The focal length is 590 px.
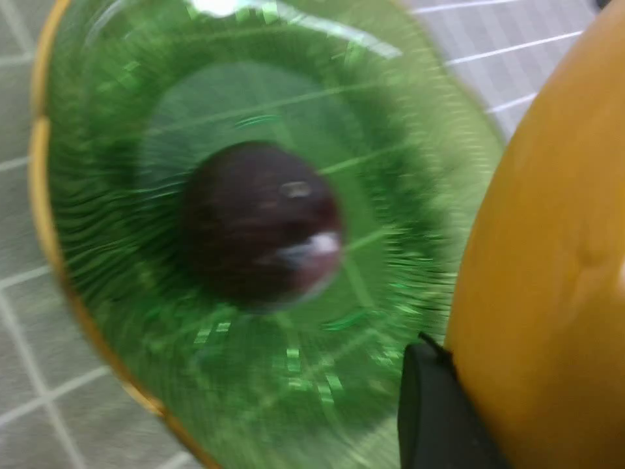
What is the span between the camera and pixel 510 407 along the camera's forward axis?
0.083m

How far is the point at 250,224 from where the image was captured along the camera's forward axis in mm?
204

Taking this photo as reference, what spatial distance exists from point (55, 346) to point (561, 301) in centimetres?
18.2

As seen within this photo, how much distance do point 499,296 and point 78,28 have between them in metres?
0.196

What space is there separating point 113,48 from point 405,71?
0.511 ft

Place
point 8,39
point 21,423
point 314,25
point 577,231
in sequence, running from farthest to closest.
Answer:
point 314,25
point 8,39
point 21,423
point 577,231

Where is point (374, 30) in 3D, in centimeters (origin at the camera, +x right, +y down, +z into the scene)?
(3.2, -10.6, 30.9)

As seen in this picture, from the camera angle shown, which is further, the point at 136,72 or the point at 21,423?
the point at 136,72

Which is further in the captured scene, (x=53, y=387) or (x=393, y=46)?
(x=393, y=46)

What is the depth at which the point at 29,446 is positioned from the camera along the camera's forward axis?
0.630 feet

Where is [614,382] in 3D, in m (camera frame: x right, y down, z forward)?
(0.041, 0.020, 0.081)

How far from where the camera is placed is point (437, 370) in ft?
0.333

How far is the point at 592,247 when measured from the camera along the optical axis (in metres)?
0.076

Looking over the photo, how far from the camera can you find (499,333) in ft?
0.277

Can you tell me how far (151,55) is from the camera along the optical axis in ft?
0.818

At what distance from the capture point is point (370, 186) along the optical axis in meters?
0.321

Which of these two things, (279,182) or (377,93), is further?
(377,93)

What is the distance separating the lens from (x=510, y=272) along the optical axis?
8.4 cm

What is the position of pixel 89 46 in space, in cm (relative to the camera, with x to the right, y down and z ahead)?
(-8.5, -7.2, 22.3)

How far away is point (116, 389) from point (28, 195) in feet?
0.264

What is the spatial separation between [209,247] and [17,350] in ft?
0.244

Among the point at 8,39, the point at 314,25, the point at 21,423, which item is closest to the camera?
the point at 21,423

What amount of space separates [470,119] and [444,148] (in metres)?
0.020
